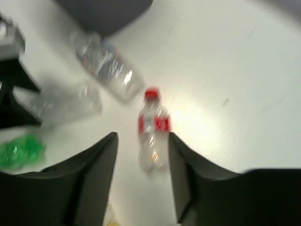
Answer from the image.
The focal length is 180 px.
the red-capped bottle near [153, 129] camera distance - 32.5 cm.
